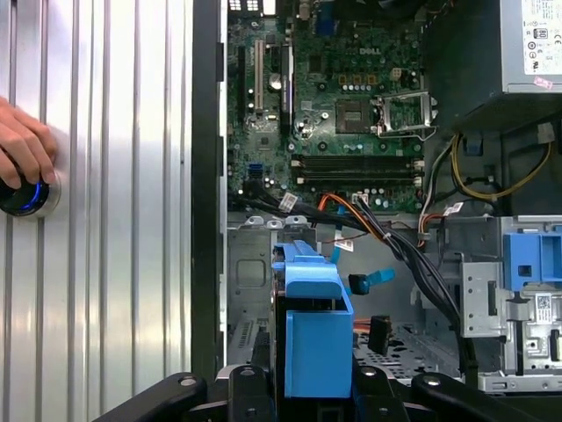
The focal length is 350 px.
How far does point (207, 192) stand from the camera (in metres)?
0.27

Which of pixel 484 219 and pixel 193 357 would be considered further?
pixel 484 219

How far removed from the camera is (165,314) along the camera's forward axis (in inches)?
17.27

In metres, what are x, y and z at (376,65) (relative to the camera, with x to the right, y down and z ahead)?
(0.122, -0.187, 0.434)

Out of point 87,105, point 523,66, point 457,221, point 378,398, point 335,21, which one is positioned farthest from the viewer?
point 87,105

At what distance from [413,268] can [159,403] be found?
0.971ft

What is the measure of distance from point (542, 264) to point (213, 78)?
29.6 cm

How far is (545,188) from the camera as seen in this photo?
14.51 inches

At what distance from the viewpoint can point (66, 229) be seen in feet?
1.44

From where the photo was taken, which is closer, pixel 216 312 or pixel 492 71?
pixel 216 312

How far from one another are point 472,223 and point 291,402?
0.28 metres

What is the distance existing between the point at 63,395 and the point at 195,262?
322mm

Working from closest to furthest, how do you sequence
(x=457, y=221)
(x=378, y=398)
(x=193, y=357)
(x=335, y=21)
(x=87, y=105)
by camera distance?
1. (x=378, y=398)
2. (x=193, y=357)
3. (x=457, y=221)
4. (x=335, y=21)
5. (x=87, y=105)

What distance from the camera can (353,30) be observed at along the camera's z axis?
0.43 metres

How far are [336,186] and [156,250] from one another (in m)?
0.24

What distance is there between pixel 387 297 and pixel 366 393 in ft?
1.19

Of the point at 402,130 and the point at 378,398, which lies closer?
the point at 378,398

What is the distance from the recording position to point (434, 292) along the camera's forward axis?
0.32 meters

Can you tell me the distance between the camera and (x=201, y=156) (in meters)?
0.27

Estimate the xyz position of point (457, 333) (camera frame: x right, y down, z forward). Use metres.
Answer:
(0.159, 0.106, 0.308)

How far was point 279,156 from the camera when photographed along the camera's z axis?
1.402 ft

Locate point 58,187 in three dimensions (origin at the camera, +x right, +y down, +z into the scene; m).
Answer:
(-0.277, -0.034, 0.433)

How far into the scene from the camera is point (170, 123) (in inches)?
17.61
